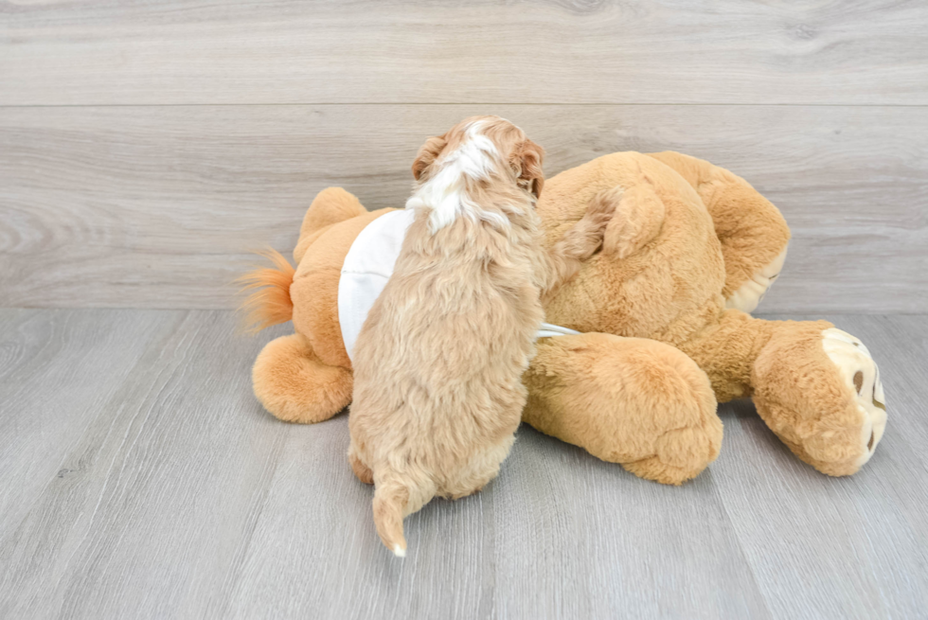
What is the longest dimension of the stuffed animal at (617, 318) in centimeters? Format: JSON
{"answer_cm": 47.0}
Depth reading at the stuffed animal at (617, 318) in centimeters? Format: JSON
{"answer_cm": 60.0}
